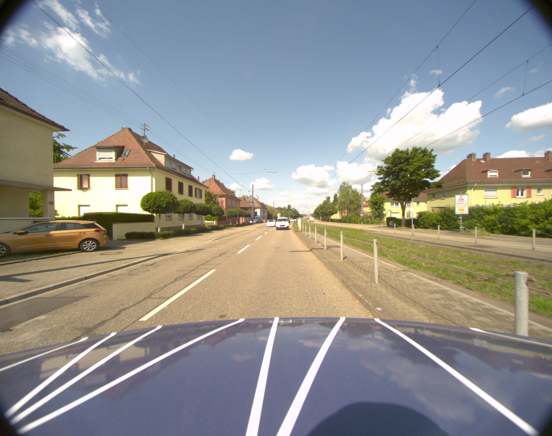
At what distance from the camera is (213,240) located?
15.5 m

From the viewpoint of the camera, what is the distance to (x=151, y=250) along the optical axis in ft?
36.6

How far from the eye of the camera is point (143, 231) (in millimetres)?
17652

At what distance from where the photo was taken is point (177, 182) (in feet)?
76.8

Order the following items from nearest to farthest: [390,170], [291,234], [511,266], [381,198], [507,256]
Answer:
[511,266]
[507,256]
[291,234]
[390,170]
[381,198]

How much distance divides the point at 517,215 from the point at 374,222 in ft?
103

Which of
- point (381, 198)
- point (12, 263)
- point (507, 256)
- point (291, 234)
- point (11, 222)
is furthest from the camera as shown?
point (381, 198)

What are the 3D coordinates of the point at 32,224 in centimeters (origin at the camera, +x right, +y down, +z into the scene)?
(-1235, 32, 996)

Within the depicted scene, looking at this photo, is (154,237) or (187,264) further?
(154,237)

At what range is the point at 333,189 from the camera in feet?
172

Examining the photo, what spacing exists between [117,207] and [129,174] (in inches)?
137

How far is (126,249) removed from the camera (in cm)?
1140

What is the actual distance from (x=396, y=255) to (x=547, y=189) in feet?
121

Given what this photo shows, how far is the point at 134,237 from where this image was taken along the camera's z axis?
585 inches

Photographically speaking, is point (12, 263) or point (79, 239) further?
point (79, 239)

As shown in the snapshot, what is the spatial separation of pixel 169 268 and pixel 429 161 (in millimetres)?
30691

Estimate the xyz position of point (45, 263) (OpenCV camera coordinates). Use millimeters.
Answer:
(-8849, 1752, 7497)

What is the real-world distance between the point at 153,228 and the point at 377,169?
31660 millimetres

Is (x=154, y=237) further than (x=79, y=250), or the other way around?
(x=154, y=237)

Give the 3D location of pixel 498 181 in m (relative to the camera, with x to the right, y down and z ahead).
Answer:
(30.89, -5.05, 27.02)

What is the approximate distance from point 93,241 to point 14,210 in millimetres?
5461

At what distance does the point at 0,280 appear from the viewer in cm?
551

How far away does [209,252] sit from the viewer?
1036 cm
